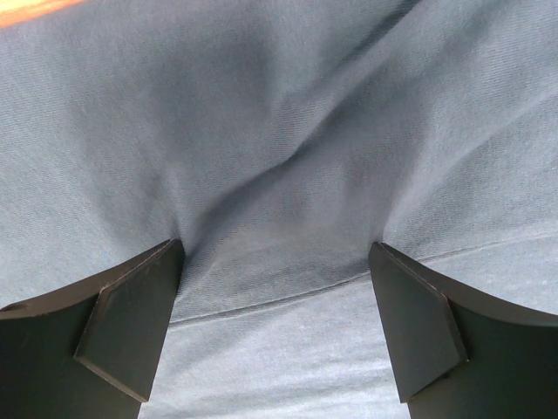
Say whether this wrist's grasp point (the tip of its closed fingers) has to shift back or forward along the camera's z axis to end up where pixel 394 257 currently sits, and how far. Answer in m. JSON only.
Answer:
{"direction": "back", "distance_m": 0.028}

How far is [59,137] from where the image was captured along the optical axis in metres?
0.130

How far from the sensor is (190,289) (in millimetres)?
163

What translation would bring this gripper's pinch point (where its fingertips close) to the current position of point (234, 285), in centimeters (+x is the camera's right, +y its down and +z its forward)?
(-1.9, 1.8, 1.3)

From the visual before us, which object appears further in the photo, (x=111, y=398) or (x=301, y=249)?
(x=301, y=249)

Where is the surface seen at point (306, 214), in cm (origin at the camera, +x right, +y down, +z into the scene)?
(1.1, 0.2, 14.5)

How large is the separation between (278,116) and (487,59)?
75 mm

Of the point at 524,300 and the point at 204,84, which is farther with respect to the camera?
the point at 524,300

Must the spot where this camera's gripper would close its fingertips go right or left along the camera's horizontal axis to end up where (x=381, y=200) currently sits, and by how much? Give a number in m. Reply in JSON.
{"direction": "right", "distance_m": 0.045}

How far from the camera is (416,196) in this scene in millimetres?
142

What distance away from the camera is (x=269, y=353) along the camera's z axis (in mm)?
186

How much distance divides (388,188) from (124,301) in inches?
4.12

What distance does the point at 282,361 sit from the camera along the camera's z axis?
0.189 metres

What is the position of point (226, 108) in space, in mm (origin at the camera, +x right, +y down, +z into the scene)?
(-20, -37, 125)

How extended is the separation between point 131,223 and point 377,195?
0.105 metres

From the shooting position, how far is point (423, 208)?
0.144 metres

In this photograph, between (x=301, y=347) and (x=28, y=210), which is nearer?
(x=28, y=210)

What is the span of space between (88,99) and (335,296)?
0.135 meters

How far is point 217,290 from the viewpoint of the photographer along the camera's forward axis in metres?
0.164

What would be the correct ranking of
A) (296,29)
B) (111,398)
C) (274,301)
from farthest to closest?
(274,301) > (296,29) > (111,398)

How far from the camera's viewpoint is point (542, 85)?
120mm

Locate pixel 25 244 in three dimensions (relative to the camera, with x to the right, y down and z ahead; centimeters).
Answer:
(-11.4, 1.6, 15.2)

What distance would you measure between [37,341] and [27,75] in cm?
10.3

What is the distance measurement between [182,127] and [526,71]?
0.125 metres

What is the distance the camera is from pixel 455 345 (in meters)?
0.078

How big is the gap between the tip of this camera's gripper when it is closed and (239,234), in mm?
17

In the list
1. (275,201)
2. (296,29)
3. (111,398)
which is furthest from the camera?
(275,201)
